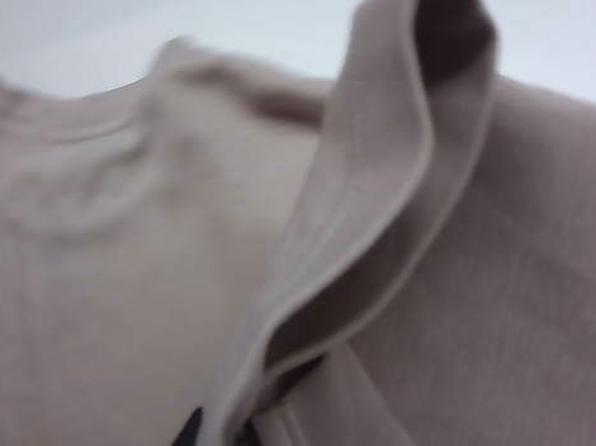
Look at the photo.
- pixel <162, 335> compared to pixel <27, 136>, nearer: pixel <162, 335>
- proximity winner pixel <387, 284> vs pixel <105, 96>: pixel <387, 284>
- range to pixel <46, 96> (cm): 33.5
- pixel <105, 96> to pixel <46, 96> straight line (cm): 5.7
